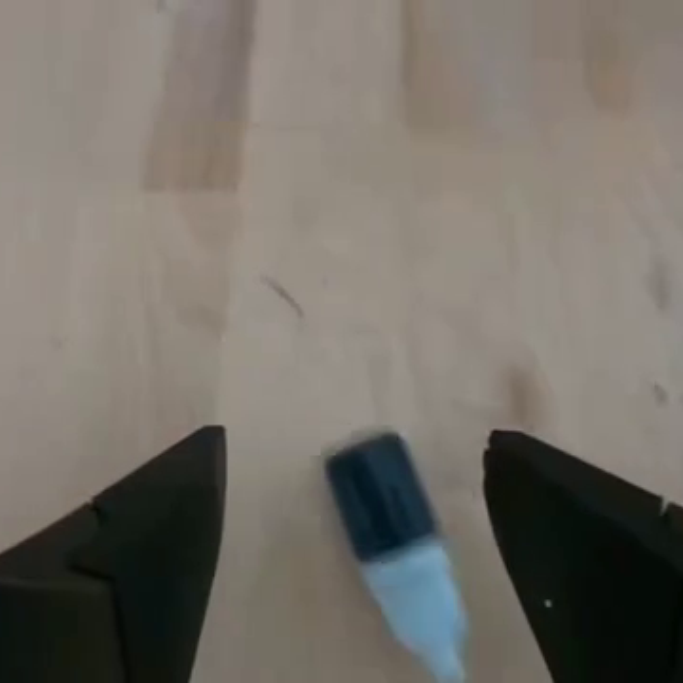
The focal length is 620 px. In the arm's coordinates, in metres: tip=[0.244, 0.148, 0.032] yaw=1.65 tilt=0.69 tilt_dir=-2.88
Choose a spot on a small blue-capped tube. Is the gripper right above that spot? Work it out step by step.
Small blue-capped tube: at (389, 551)
Where the gripper would land: (359, 466)
Offset right in the image ≈ 0.006 m
Offset up in the image ≈ -0.018 m
Image right, in the arm's axes = (cos(yaw), sin(yaw)) = (cos(1.65), sin(1.65)) = (-0.079, 0.997)
Image up, in the arm's axes = (-sin(yaw), cos(yaw)) = (-0.997, -0.079)
Move = offset right × image right + offset up × image up = 0.006 × (-0.079, 0.997) + (-0.018) × (-0.997, -0.079) = (0.017, 0.007) m
New position = tip + move = (0.244, 0.148) + (0.017, 0.007) = (0.261, 0.155) m
Distance to move = √(0.017² + 0.007²) = 0.018 m
Lined up (within 0.02 m)? 0.018 < 0.02, so yes
